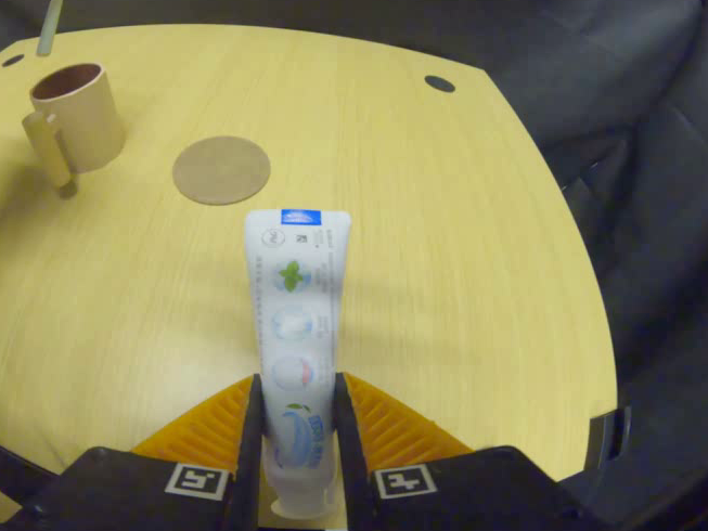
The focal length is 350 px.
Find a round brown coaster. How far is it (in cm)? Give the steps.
Position in the image: (221, 169)
Edge pixels: (171, 170), (270, 170)
Size in the image = 270 - 171 = 99 px
Real size: about 9.6 cm
Distance from the camera = focal length * real size / size in the image = 350 * 9.6 / 99 = 33.9 cm
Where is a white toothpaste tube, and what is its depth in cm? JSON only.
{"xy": [296, 305], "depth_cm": 11.9}
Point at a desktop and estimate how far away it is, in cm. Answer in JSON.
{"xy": [97, 294], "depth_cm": 23.2}
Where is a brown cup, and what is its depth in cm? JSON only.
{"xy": [78, 115], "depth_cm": 24.7}
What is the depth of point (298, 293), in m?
0.119
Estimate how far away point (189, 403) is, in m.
0.194
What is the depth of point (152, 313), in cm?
23.0
